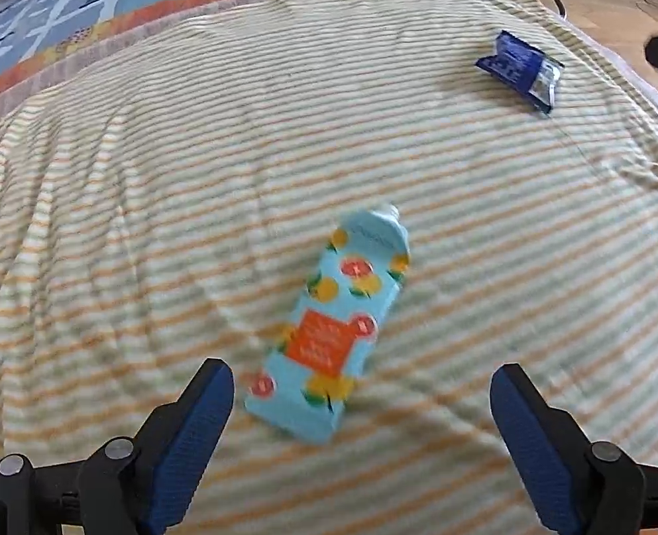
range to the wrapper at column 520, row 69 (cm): 24.8
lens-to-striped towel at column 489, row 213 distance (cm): 20.1
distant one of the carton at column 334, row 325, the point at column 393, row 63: point at column 393, row 63
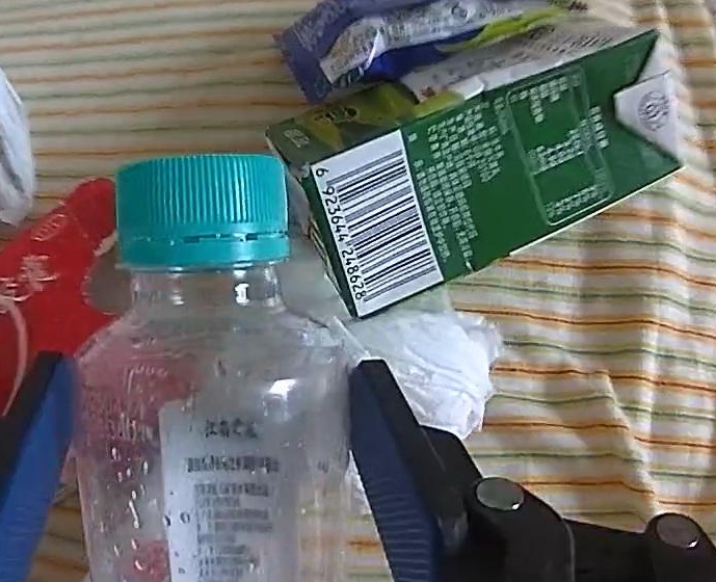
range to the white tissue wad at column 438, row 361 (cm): 16.7
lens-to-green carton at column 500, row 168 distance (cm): 15.8
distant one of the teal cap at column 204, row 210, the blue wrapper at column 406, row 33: blue wrapper
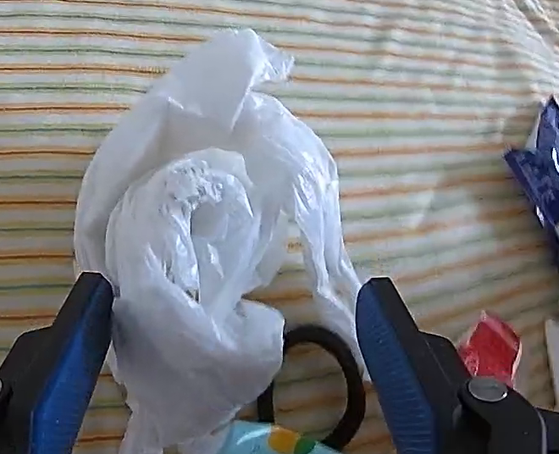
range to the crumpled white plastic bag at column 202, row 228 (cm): 11.2
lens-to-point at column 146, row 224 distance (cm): 10.7
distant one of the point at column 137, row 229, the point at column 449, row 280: point at column 449, row 280
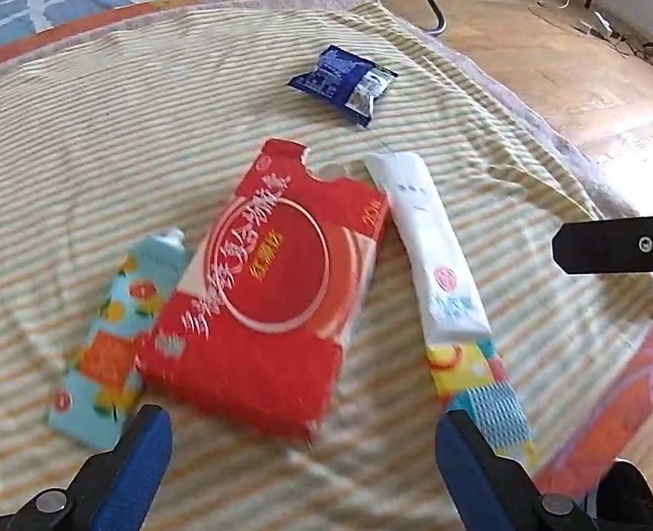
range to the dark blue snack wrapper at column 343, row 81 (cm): 30.5
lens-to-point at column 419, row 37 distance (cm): 45.3
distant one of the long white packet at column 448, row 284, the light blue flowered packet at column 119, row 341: long white packet
